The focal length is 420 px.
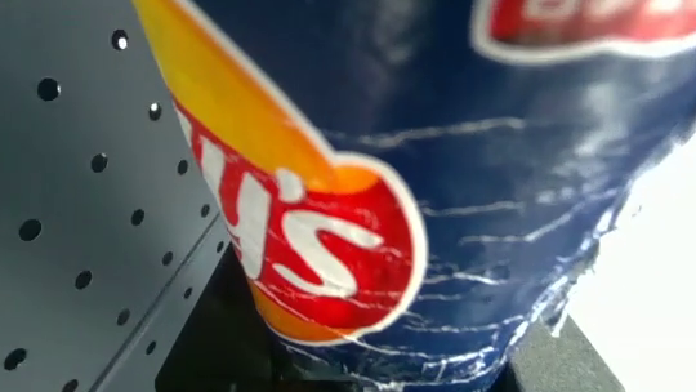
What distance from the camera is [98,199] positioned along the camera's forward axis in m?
0.12

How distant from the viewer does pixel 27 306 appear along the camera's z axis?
0.10m

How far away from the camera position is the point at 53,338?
4.29 inches

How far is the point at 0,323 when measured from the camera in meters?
0.10

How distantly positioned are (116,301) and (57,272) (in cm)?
2.5

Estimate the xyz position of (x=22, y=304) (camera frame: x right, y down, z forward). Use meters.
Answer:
(-0.080, 0.027, 0.099)

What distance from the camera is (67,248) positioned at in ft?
0.36

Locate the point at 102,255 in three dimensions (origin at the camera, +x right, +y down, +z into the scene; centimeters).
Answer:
(-7.2, 1.8, 12.0)

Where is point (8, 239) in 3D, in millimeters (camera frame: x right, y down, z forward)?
(-80, 10, 94)

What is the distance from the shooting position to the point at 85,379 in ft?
0.40

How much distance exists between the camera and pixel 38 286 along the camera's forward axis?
4.02 inches

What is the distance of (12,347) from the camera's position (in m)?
0.10

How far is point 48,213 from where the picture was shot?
102 mm
